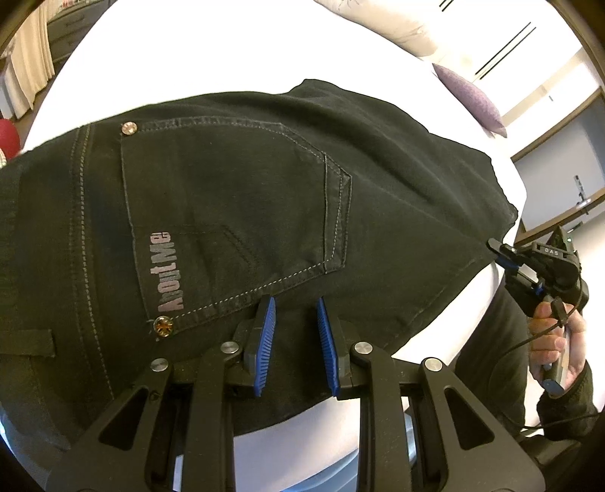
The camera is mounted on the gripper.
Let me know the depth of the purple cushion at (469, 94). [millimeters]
718 mm
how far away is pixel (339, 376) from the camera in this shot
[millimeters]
67 mm
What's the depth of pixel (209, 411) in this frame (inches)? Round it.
2 in
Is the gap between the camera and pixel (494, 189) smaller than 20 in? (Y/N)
Y
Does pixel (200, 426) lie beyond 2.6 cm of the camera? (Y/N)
Y
